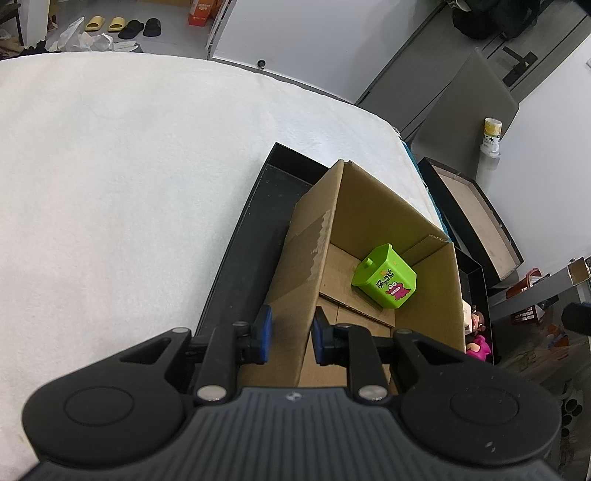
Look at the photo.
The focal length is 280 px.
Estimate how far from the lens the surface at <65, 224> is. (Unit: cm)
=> 18.7 centimetres or so.
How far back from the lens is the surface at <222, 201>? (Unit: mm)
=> It's 280 millimetres away.
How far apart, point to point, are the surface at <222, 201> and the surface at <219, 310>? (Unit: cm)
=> Around 11.7 centimetres.
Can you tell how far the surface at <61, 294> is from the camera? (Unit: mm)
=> The depth is 162 millimetres.
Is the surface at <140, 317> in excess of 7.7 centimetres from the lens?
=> yep
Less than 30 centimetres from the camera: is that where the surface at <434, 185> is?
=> nope
